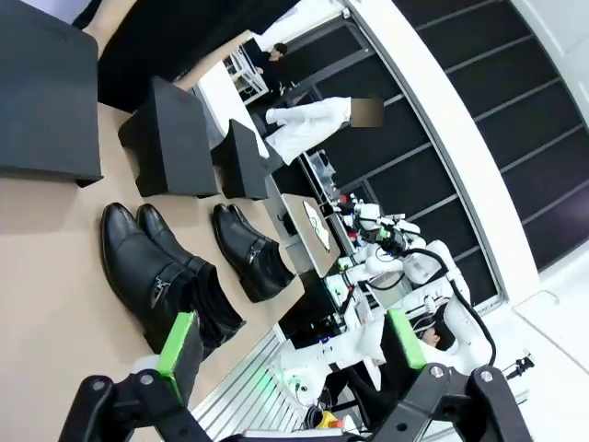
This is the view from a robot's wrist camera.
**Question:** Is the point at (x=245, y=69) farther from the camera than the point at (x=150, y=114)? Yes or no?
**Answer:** Yes.

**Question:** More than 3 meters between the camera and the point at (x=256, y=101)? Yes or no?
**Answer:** Yes.

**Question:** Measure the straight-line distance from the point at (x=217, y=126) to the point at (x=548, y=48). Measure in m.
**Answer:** 4.44

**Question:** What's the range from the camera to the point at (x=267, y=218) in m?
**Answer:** 1.26

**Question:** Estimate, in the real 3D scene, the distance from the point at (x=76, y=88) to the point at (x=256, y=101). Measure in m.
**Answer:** 4.41

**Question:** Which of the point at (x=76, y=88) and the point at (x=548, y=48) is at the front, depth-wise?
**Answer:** point at (x=76, y=88)

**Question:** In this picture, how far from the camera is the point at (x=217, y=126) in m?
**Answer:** 1.31

